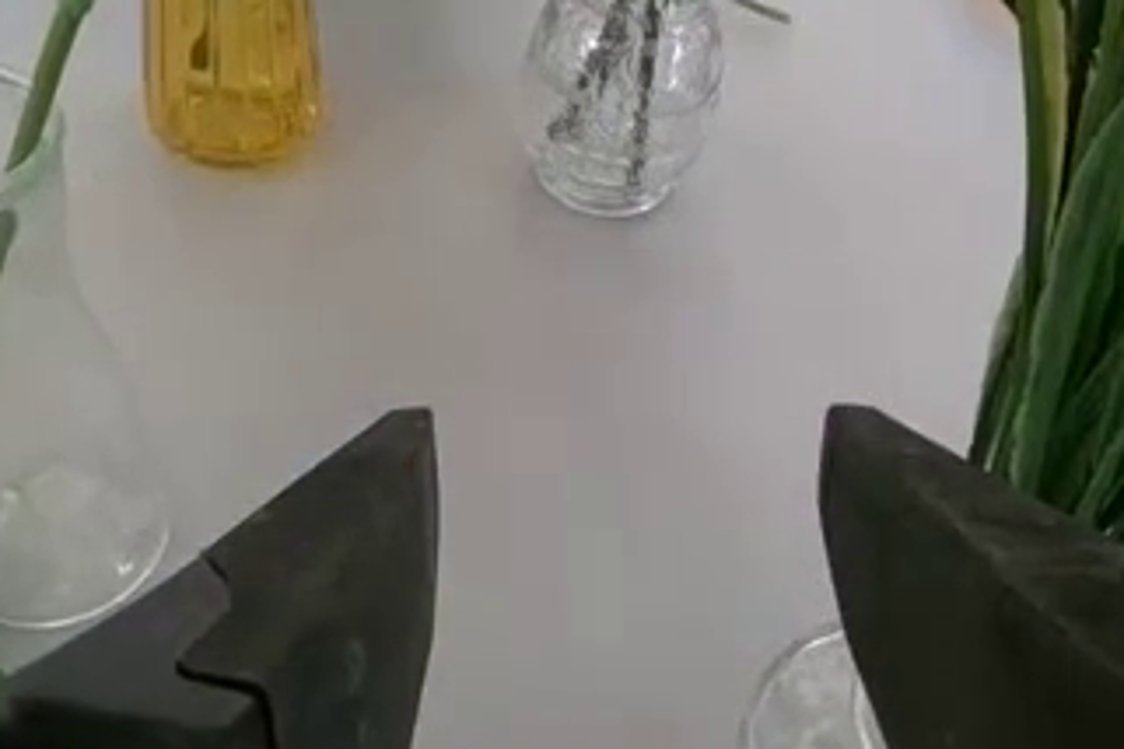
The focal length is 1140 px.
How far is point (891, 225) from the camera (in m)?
0.452
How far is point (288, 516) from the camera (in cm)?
8.1
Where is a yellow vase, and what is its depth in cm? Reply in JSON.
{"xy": [236, 89], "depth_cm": 40.7}
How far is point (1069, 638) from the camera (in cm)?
6.4
